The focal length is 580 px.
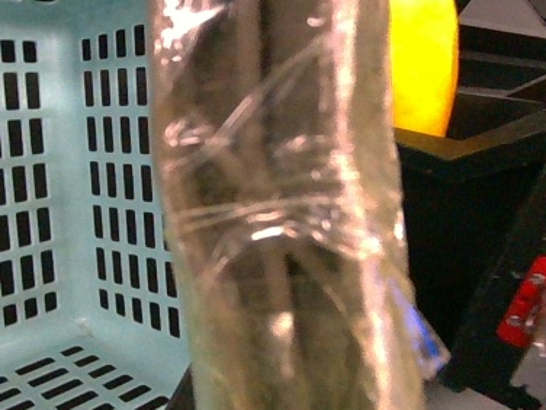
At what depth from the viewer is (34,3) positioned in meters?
0.300

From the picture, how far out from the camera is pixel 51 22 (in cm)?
31.9

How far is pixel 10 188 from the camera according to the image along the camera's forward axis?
0.327 meters

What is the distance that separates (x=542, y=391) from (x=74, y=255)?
1.004 ft

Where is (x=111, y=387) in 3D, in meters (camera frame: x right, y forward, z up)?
(-0.088, 0.312, -0.099)

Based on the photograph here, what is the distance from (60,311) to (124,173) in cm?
10.1

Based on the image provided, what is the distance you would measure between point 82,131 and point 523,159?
0.274 m

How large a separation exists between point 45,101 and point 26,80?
0.016 m

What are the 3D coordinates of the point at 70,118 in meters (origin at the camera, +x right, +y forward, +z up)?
(-0.122, 0.339, 0.052)

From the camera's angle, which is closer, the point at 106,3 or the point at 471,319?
the point at 471,319

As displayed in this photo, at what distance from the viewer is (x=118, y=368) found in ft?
1.073

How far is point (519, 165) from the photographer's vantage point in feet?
0.427

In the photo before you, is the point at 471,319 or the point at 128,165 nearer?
the point at 471,319

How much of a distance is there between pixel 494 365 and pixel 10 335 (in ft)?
0.947

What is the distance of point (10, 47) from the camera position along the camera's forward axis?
310 mm

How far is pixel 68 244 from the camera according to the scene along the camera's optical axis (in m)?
0.359

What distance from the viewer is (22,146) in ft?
1.087

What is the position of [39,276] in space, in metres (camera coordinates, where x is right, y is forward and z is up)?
(-0.142, 0.345, -0.044)

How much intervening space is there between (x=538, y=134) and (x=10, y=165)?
0.290m

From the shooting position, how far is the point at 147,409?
299mm

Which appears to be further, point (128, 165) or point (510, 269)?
point (128, 165)
